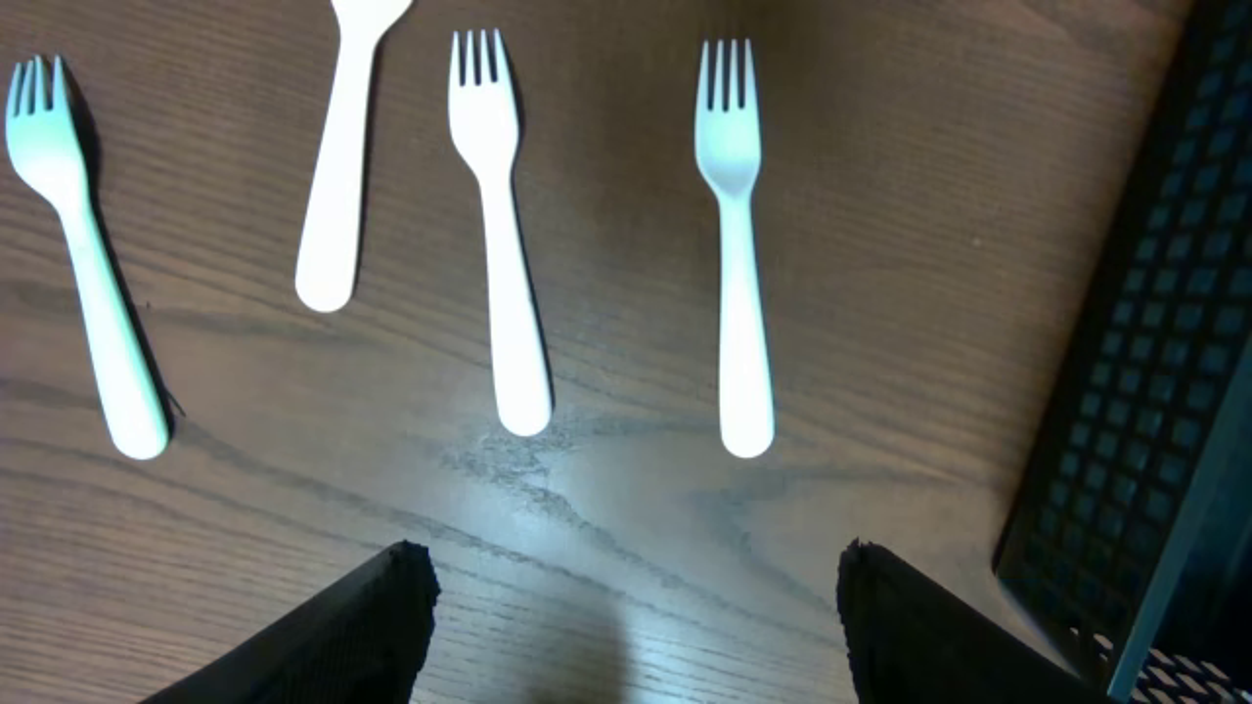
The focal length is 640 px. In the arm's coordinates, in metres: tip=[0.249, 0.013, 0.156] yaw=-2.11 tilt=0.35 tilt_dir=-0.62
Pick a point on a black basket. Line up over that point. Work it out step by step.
Black basket: at (1123, 560)
Spot straight below the gripper: (617, 390)
Error right in the image ≈ 0.165 m
Error up in the image ≈ -0.044 m
Image right, in the arm's axes = (cos(yaw), sin(yaw)) = (cos(-2.11), sin(-2.11)) = (-0.513, -0.858)
Image up, in the arm's axes = (-sin(yaw), cos(yaw)) = (0.858, -0.513)
Move = error right · image right + error up · image up = 0.165 · (-0.513, -0.858) + (-0.044) · (0.858, -0.513) = (-0.122, -0.119) m
Goal = tip + move = (0.249, 0.013) + (-0.122, -0.119) = (0.127, -0.106) m
Distance to move = √((-0.122)² + (-0.119)²) = 0.170 m
Lined up to begin with (within 0.02 m)? 0.170 ≥ 0.02, so no
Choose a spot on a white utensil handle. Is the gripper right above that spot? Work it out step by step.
White utensil handle: at (746, 394)
Spot straight below the gripper: (617, 390)
Error right in the image ≈ 0.053 m
Error up in the image ≈ -0.001 m
Image right, in the arm's axes = (cos(yaw), sin(yaw)) = (cos(-2.11), sin(-2.11)) = (-0.513, -0.858)
Image up, in the arm's axes = (-sin(yaw), cos(yaw)) = (0.858, -0.513)
Move = error right · image right + error up · image up = 0.053 · (-0.513, -0.858) + (-0.001) · (0.858, -0.513) = (-0.028, -0.045) m
Goal = tip + move = (0.249, 0.013) + (-0.028, -0.045) = (0.221, -0.032) m
Distance to move = √((-0.028)² + (-0.045)²) = 0.053 m
Lined up (within 0.02 m)? 0.053 ≥ 0.02, so no
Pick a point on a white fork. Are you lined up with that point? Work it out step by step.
White fork: at (728, 120)
Spot straight below the gripper: (617, 390)
Error right in the image ≈ 0.041 m
Error up in the image ≈ 0.106 m
Image right, in the arm's axes = (cos(yaw), sin(yaw)) = (cos(-2.11), sin(-2.11)) = (-0.513, -0.858)
Image up, in the arm's axes = (-sin(yaw), cos(yaw)) = (0.858, -0.513)
Move = error right · image right + error up · image up = 0.041 · (-0.513, -0.858) + 0.106 · (0.858, -0.513) = (0.070, -0.090) m
Goal = tip + move = (0.249, 0.013) + (0.070, -0.090) = (0.319, -0.077) m
Distance to move = √(0.070² + (-0.090)²) = 0.114 m
Lined up (within 0.02 m)? 0.114 ≥ 0.02, so no
